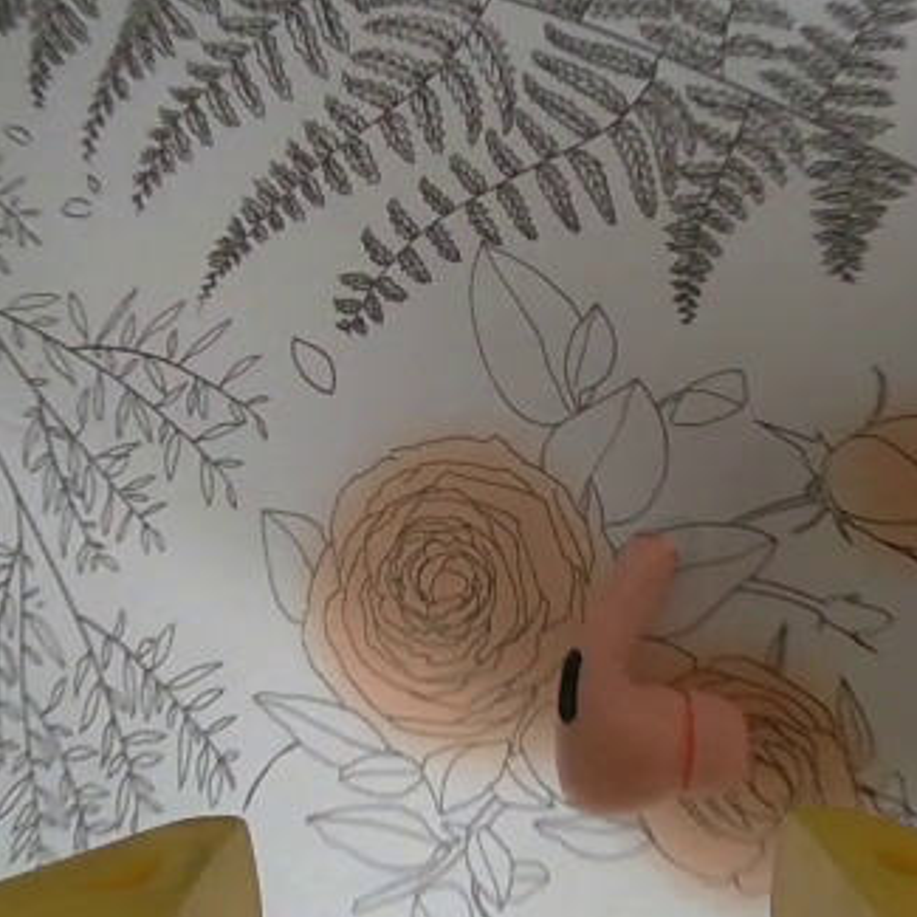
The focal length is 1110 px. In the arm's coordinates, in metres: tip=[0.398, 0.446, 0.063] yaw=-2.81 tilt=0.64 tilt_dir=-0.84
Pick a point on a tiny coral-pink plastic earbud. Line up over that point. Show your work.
Tiny coral-pink plastic earbud: at (641, 746)
Spot straight below the gripper: (594, 796)
Error right in the picture ≈ 0.006 m
Error up in the picture ≈ 0.005 m
Picture right, in the arm's axes = (cos(yaw), sin(yaw)) = (cos(-2.81), sin(-2.81)) = (-0.946, -0.326)
Picture up, in the arm's axes = (-sin(yaw), cos(yaw)) = (0.326, -0.946)
Move = error right × picture right + error up × picture up = 0.006 × (-0.946, -0.326) + 0.005 × (0.326, -0.946) = (-0.004, -0.007) m
Target = tip + move = (0.398, 0.446) + (-0.004, -0.007) = (0.394, 0.439) m
Length of the move = √((-0.004)² + (-0.007)²) = 0.008 m
Lined up before moving (within 0.02 m)? 0.008 < 0.02, so yes
